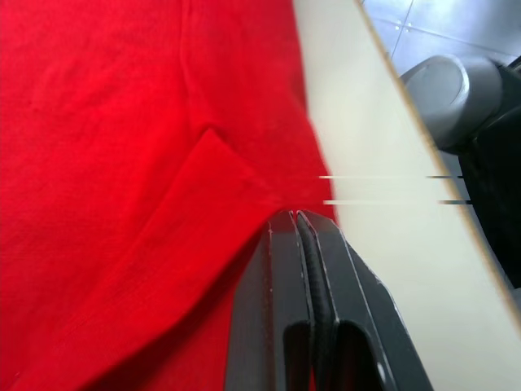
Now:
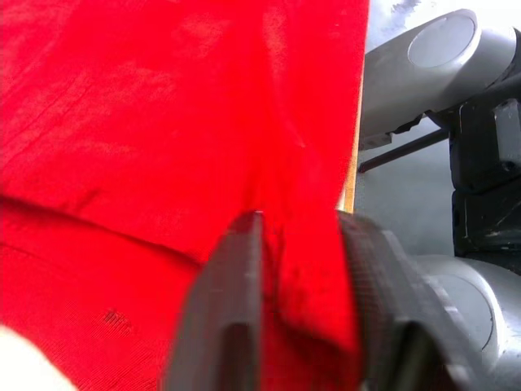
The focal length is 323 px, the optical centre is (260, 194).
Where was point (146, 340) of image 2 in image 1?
out of view
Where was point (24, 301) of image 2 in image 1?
out of view
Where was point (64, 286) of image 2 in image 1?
out of view
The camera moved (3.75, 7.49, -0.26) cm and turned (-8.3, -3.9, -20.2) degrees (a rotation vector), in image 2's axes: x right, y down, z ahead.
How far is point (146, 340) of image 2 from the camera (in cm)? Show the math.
In image 1: out of view, so can't triangulate
Depth by eye ≈ 8.9 cm
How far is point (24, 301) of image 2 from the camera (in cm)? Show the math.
In image 1: out of view, so can't triangulate
Depth by eye ≈ 9.6 cm
